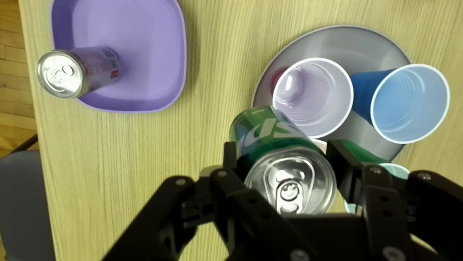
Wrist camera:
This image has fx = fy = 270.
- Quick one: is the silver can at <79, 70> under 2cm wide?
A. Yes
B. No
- B. No
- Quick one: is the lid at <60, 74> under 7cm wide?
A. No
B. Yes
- B. Yes
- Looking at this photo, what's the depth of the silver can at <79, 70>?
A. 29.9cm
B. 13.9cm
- A. 29.9cm
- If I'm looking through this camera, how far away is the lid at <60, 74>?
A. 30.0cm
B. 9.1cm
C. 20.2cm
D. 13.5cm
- A. 30.0cm
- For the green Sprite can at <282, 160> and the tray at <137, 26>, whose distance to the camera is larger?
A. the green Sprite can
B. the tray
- B. the tray
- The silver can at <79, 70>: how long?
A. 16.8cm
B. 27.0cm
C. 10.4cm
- C. 10.4cm
